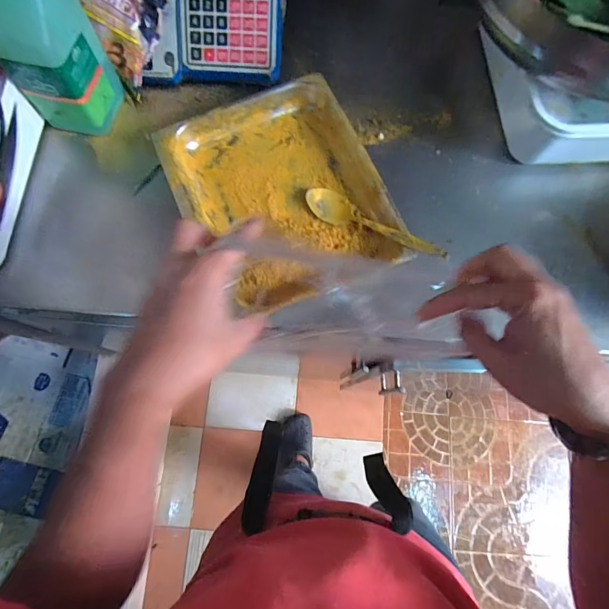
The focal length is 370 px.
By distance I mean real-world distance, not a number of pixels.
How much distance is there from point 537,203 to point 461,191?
101 millimetres

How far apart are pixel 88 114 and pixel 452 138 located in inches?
18.67

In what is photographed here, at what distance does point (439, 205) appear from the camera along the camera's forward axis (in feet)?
1.586

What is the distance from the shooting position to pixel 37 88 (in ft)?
1.417

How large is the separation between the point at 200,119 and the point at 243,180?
0.093 meters

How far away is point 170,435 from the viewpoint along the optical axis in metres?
1.168

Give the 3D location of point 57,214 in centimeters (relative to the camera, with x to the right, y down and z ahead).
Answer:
(-35.0, -12.7, 52.3)

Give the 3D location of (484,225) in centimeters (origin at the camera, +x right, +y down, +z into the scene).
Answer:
(23.0, -10.0, 47.1)

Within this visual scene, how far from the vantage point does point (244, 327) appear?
25.7 centimetres

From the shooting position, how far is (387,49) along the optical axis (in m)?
0.628

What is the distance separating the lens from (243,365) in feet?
3.672

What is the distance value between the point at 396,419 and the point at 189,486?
69.7cm

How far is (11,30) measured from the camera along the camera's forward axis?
383 millimetres

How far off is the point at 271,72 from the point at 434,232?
0.307m

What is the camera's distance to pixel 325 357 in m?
1.245

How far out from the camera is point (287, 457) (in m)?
1.097

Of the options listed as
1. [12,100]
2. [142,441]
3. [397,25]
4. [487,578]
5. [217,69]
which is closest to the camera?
[142,441]

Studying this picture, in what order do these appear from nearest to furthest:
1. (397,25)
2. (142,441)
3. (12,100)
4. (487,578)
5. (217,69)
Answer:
(142,441) → (12,100) → (217,69) → (397,25) → (487,578)

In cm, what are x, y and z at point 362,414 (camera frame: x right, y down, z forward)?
(19.5, 37.1, 123.8)

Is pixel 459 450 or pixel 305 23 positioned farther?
pixel 459 450

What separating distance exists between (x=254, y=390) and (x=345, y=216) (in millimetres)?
812

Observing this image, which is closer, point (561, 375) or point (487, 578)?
point (561, 375)

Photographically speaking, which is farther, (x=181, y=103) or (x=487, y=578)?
(x=487, y=578)
